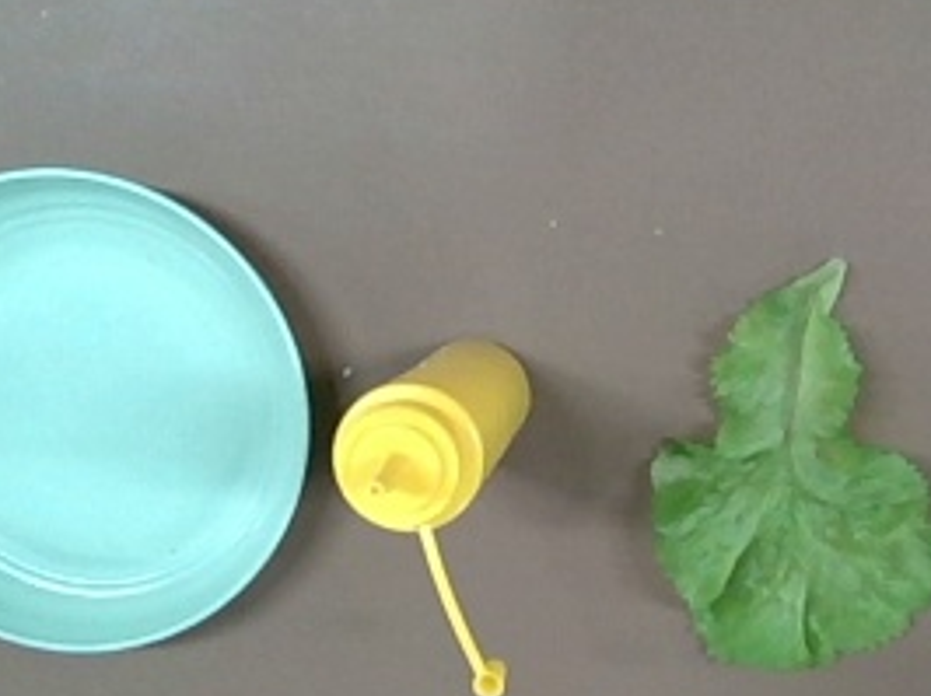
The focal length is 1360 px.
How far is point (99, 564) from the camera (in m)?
0.57
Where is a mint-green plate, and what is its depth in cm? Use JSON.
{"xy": [64, 365], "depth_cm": 55.9}
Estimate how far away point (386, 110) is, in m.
0.55
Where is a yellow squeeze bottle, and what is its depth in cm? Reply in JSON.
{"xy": [421, 442], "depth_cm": 41.2}
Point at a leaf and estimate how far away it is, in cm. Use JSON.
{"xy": [803, 540], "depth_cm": 55.9}
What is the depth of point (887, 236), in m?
0.55
